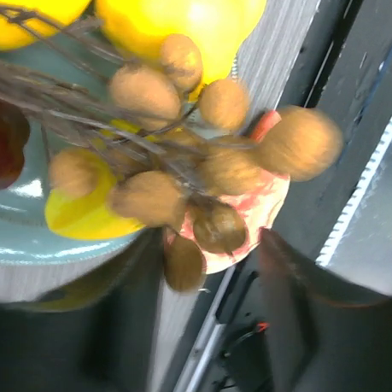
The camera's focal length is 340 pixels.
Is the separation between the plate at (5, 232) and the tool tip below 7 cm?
No.

